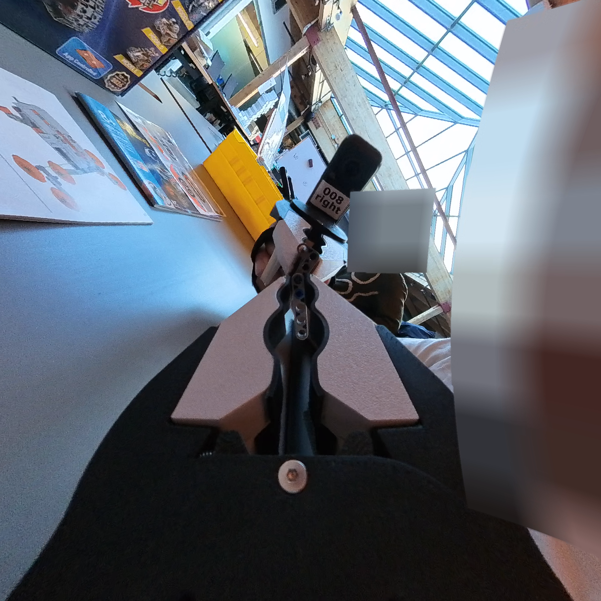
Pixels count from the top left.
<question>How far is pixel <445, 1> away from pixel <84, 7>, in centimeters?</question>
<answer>693.0 cm</answer>
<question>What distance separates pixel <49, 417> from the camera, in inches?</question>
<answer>4.0 in</answer>
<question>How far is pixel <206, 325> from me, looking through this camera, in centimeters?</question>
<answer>23.3 cm</answer>
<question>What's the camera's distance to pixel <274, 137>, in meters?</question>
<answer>1.335 m</answer>
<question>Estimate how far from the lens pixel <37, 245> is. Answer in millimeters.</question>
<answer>135 mm</answer>
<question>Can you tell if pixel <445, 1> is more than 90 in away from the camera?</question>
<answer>yes</answer>
